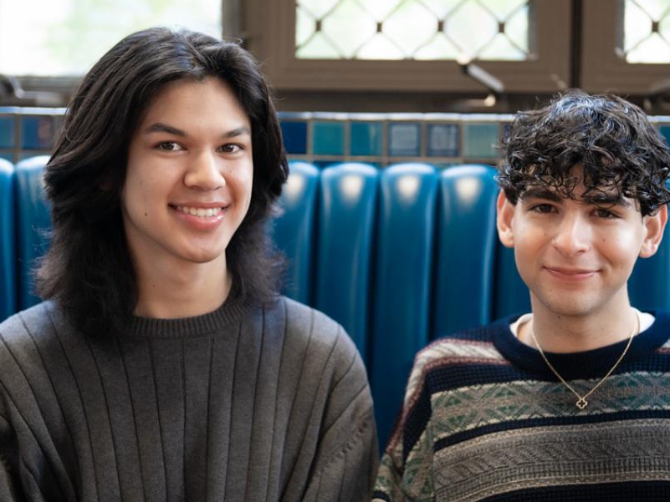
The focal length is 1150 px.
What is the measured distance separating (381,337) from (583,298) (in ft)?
1.69

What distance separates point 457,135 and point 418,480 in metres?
0.81

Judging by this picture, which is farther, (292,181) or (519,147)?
(292,181)

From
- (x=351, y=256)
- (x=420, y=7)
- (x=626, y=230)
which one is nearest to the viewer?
(x=626, y=230)

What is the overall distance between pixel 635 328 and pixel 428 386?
0.32 meters

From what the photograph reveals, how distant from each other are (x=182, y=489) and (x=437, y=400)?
0.40m

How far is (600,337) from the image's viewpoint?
1653 millimetres

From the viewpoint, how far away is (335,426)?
175 cm

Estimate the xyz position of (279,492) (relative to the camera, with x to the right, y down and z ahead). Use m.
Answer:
(-0.08, 0.37, 1.74)

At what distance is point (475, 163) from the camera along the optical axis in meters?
2.26

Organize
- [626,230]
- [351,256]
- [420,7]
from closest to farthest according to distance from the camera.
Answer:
1. [626,230]
2. [351,256]
3. [420,7]

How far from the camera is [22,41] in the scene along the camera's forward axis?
2.59 meters

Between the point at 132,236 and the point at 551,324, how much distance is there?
648mm

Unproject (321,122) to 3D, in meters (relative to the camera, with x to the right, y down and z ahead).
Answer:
(-0.03, -0.26, 2.28)

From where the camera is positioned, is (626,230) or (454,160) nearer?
(626,230)

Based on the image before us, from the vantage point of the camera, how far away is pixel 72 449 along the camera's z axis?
5.61ft

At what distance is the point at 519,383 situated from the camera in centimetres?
167

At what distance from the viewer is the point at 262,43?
2487 mm

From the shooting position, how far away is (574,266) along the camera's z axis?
1566mm

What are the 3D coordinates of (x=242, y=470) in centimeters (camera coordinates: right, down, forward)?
(-14, 33, 171)

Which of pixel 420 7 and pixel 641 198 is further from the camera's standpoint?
pixel 420 7

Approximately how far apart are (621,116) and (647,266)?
0.41 m

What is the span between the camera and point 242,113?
1758mm
